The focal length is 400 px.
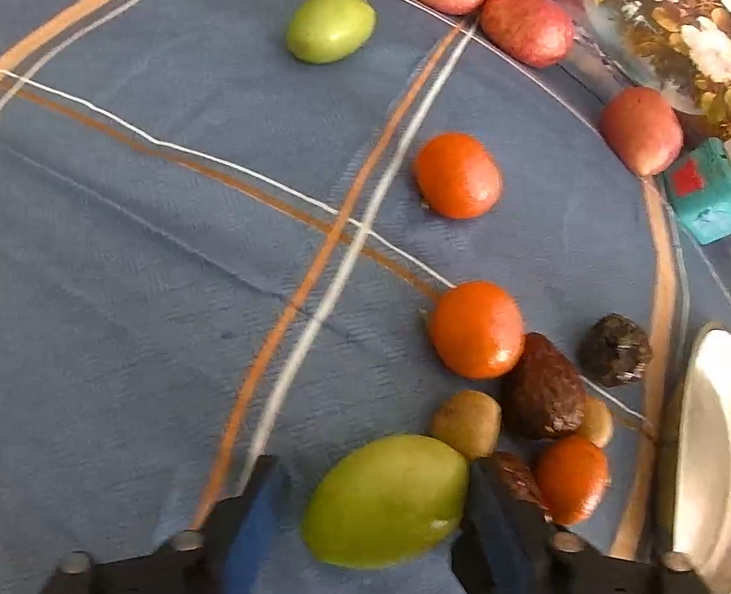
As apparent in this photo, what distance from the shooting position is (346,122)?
0.174 metres

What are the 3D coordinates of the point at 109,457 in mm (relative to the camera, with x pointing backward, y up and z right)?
(-97, -46, -80)

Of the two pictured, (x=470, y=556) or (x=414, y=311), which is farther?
(x=414, y=311)

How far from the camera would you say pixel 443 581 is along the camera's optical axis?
4.62 inches

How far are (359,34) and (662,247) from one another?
25.9cm

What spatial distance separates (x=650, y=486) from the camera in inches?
6.74

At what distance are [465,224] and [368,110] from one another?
7.4 centimetres

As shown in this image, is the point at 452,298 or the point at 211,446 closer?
the point at 211,446

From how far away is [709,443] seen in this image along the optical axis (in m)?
0.214

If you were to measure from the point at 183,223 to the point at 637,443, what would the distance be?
9.81 inches

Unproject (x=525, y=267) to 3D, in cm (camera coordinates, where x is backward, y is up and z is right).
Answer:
(-18.1, 1.6, 7.7)

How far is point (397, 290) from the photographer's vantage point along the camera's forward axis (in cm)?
15.1

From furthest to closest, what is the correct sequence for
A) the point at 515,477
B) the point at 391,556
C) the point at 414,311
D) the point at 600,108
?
1. the point at 600,108
2. the point at 414,311
3. the point at 515,477
4. the point at 391,556

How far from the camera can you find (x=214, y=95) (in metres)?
0.155

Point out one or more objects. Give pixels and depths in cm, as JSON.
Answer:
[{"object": "blue tablecloth", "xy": [74, 291], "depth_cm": 10.9}, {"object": "green mango", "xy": [386, 502], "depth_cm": 9.7}]

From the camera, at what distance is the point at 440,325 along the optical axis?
0.135 meters

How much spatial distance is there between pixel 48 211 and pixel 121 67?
8.6 centimetres

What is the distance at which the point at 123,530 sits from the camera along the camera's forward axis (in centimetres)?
9.0
